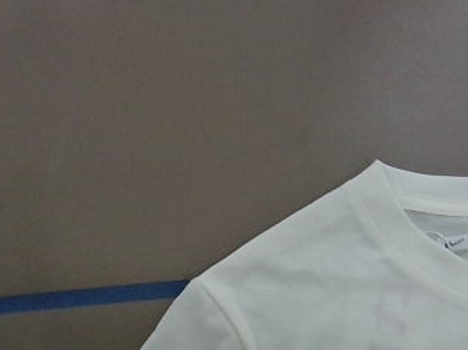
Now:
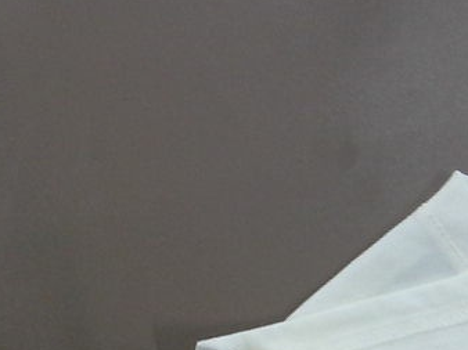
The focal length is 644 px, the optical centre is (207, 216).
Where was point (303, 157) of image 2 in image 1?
[273, 136]
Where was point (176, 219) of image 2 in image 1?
[176, 168]
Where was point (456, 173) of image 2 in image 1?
[376, 161]
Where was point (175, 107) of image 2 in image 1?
[187, 88]
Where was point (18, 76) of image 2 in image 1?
[79, 52]
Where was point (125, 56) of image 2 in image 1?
[157, 46]
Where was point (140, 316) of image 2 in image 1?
[142, 231]
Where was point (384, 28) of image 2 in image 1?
[349, 48]
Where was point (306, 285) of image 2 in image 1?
[258, 226]
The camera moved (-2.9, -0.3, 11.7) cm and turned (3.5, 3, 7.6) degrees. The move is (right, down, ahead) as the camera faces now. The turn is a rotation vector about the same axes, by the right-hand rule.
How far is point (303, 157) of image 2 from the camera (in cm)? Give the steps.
In image 1: (273, 136)
Lens distortion: small
Corrected for the turn = (273, 136) rotated by (-3.5, -3, -7.6) degrees = (230, 170)
Parallax in x = 230 - 303 = -73 px
Pixels from centre = 230 - 207 = 23 px
Depth = (focal length × move right - pixels from centre × move ahead) / parallax = (644 × (-2.9) - 23 × 11.7) / (-73) = (-1867.6 - 269.1) / (-73) = -2136.7 / (-73) = 29.3 cm
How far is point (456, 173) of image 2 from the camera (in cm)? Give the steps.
In image 1: (376, 161)
Lens distortion: small
Corrected for the turn = (376, 161) rotated by (-3.5, -3, -7.6) degrees = (334, 182)
Parallax in x = 334 - 456 = -122 px
Pixels from centre = 334 - 207 = 127 px
Depth = (focal length × move right - pixels from centre × move ahead) / parallax = (644 × (-2.9) - 127 × 11.7) / (-122) = (-1867.6 - 1485.9) / (-122) = -3353.5 / (-122) = 27.5 cm
